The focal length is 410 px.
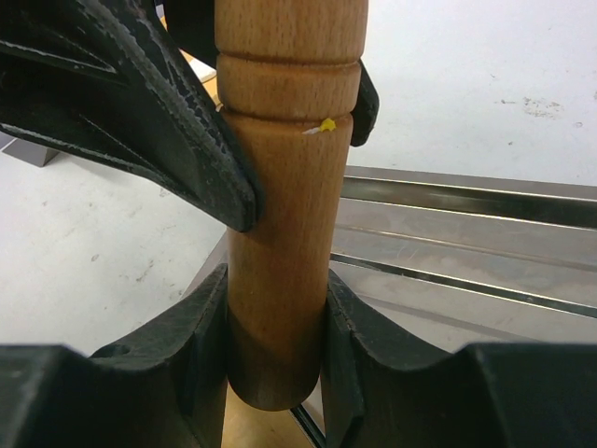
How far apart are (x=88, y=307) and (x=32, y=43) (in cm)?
23.6

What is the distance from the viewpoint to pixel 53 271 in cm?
30.5

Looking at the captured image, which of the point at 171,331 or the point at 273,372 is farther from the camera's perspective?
the point at 273,372

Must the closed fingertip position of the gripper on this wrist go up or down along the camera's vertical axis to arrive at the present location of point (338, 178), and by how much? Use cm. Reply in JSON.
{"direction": "up", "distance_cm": 2.8}

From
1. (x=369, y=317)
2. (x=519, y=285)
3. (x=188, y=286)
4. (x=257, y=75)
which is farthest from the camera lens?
(x=188, y=286)

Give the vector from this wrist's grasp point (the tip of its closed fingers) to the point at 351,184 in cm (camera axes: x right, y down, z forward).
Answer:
(4.1, -4.3, 10.9)

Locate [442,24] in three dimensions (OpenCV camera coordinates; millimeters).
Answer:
(118, -163, 333)

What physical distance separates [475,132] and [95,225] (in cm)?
28.9

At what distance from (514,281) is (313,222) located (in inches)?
5.53

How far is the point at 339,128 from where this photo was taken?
3.09 inches

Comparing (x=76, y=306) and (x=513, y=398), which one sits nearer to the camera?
(x=513, y=398)

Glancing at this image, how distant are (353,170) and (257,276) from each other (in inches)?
7.12

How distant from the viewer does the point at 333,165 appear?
8.2 centimetres

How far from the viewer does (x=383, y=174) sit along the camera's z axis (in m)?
0.253

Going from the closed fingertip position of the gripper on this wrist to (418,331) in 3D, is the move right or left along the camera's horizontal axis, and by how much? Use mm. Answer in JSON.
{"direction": "right", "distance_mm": 63}

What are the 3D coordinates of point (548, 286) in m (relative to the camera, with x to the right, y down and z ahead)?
(0.111, 0.027, 0.181)

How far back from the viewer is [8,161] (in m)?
0.475

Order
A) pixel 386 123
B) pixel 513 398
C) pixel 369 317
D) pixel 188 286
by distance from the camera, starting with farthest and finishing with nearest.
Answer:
pixel 386 123 > pixel 188 286 > pixel 369 317 > pixel 513 398

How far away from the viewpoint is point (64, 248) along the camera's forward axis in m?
0.318

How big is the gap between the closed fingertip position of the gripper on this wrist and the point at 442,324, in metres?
0.087

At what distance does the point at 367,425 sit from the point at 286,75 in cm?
6.2

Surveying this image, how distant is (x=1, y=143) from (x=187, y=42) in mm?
602

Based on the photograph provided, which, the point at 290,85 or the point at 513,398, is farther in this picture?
the point at 290,85

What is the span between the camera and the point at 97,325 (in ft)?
0.837

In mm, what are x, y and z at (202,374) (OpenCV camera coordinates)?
(-20, 31, 84)

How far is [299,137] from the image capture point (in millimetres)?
75

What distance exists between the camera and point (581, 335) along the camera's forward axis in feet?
0.543
